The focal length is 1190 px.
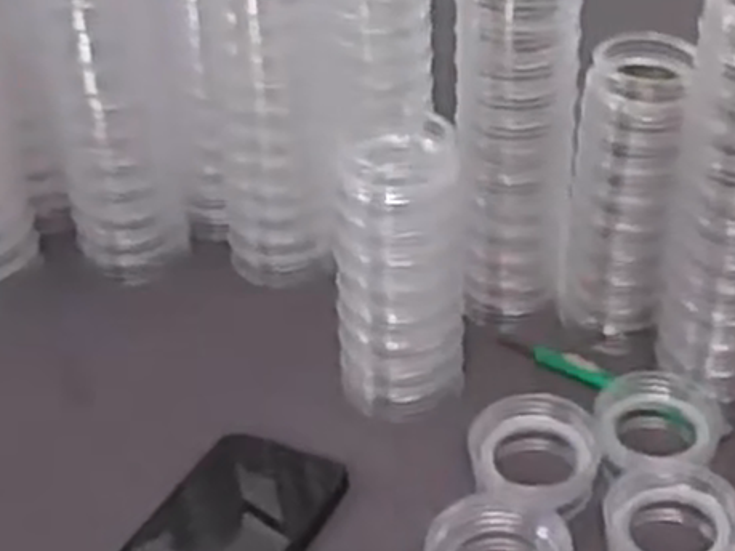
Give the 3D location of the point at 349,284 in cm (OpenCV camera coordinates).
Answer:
(-0.9, 0.5, 65.7)

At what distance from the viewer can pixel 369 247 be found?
63.6cm

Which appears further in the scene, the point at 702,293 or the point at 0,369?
the point at 0,369

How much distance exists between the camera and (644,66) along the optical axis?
25.71 inches

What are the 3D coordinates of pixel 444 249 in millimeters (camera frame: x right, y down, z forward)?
(42, -14, 642)

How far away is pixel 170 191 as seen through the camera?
0.790 meters

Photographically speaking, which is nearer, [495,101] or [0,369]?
[495,101]

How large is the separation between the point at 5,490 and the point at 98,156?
21.1 cm

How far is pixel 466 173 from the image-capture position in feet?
2.274

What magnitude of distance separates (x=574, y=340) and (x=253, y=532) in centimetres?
24.5

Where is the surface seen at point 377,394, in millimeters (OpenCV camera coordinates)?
(6, 69, 693)

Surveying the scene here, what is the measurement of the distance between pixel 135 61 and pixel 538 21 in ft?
0.816

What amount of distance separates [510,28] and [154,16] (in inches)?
8.80

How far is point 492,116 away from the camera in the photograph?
67.2 cm

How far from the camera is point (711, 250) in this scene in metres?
0.619

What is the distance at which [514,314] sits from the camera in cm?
74.2

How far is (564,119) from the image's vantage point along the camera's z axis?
0.674m

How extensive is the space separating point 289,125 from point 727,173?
0.274 meters

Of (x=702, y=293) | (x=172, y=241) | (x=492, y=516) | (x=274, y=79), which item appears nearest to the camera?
(x=492, y=516)

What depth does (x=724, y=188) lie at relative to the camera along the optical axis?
1.962 feet

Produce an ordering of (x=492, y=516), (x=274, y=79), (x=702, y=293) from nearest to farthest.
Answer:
(x=492, y=516), (x=702, y=293), (x=274, y=79)

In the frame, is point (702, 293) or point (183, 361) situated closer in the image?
point (702, 293)

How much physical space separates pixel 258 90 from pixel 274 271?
13.7 cm
